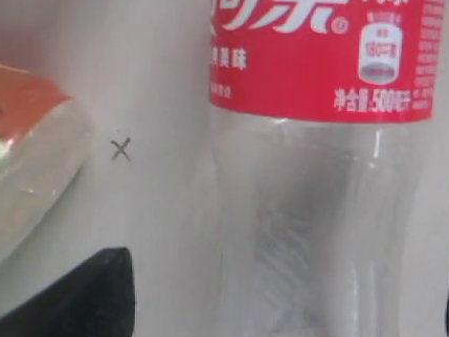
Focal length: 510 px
Would the hand remain short of the yellow bottle located at (6, 180) following a 0.03 metres forward move along its axis? True or false?
false
How far do I need to slide sideways to line up with the yellow bottle located at (6, 180)?
left: 0.074 metres
Gripper-frame vertical error to the yellow bottle located at (6, 180)?
up: 0.019 metres
